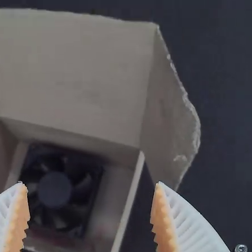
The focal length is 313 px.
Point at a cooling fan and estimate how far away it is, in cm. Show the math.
Position in the image: (57, 191)
Edges: (50, 230), (66, 150)
Size in the image = √((66 − 50)² + (230 − 150)²) = 82 px
Physical size ≈ 10.1 cm
Distance = focal length × physical size / size in the image = 313 × 10.1 / 82 = 38.6 cm
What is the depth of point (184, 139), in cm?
19.9
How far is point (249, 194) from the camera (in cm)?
35.9
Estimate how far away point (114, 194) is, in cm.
38.3
